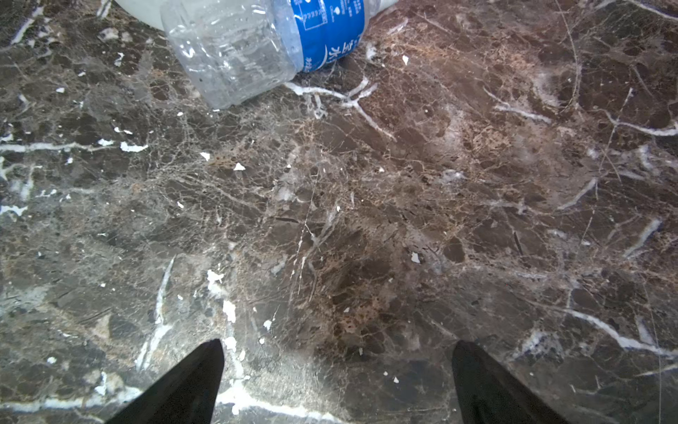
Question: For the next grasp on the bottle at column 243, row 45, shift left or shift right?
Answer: Left.

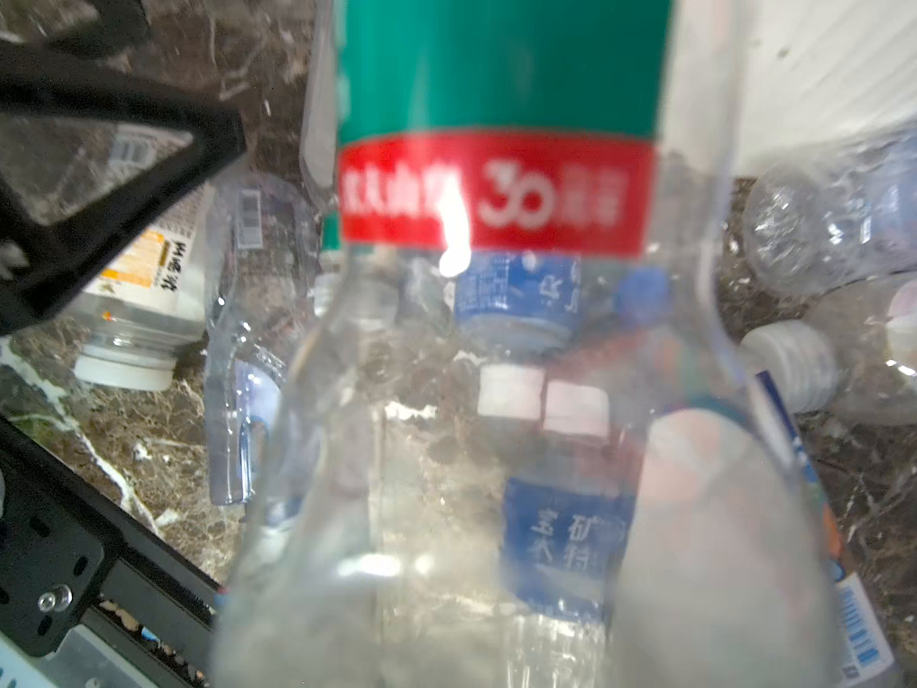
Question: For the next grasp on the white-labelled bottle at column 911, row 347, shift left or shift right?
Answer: Right.

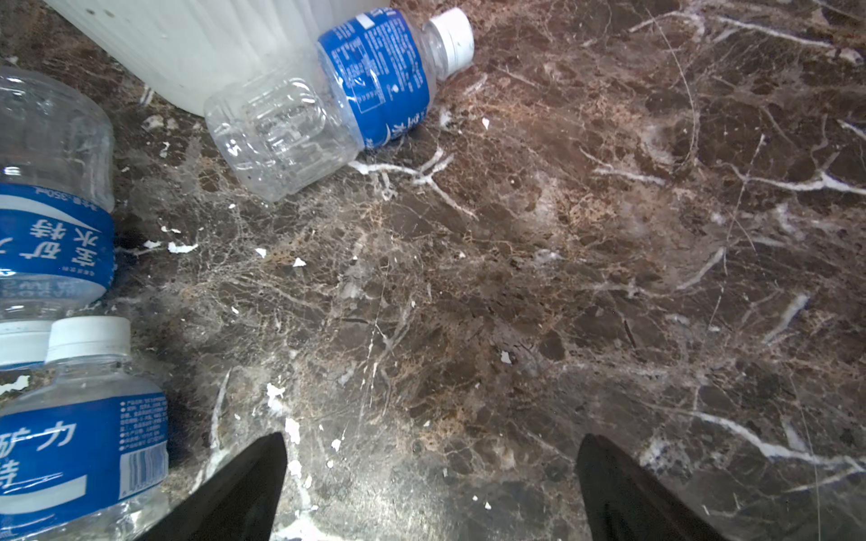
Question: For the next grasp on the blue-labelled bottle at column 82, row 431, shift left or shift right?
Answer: Left.

